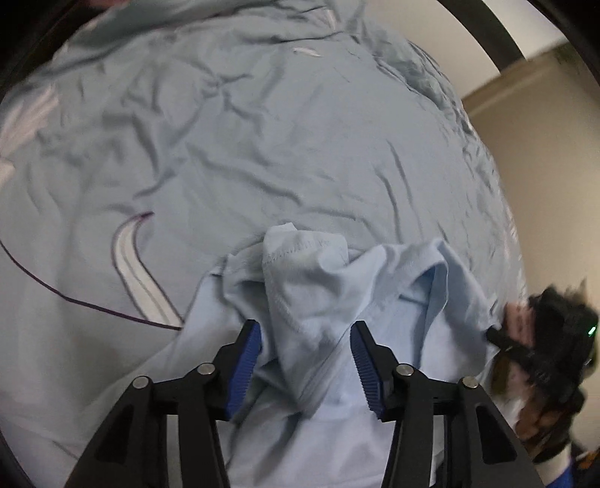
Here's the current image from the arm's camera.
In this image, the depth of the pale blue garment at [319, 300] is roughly fourteen centimetres.
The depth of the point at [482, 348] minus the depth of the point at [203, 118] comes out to four centimetres.
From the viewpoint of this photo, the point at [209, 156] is seventeen centimetres away.
